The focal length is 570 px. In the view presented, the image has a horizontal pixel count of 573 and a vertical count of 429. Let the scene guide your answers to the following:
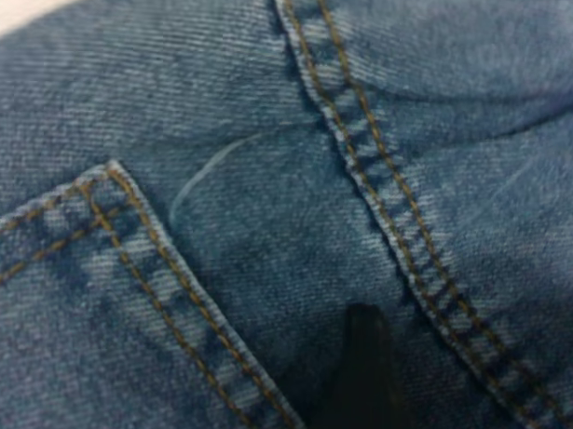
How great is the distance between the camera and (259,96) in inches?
5.02

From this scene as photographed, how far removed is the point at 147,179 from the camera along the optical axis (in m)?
0.121

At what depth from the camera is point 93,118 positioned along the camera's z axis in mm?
120

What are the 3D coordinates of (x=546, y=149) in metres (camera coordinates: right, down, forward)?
(0.061, -0.015, 0.135)

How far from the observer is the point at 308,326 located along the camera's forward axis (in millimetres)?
121

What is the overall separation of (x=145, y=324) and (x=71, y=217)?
0.087 feet

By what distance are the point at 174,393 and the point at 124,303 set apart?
0.067ft

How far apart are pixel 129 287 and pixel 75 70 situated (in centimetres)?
4.7

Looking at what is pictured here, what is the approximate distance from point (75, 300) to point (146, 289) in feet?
0.046

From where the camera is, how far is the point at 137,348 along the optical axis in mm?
114

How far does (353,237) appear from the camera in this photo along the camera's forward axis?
4.90 inches

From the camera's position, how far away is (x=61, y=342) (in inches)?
4.42

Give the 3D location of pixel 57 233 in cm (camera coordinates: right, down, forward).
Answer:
(-4.6, 0.4, 11.6)

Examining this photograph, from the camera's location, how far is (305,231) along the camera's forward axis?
0.404 feet

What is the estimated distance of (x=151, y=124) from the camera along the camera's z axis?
0.403ft

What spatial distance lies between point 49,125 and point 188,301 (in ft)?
0.152

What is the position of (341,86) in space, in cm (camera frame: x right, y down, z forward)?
(1.2, -2.9, 12.8)

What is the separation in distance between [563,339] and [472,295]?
23 mm
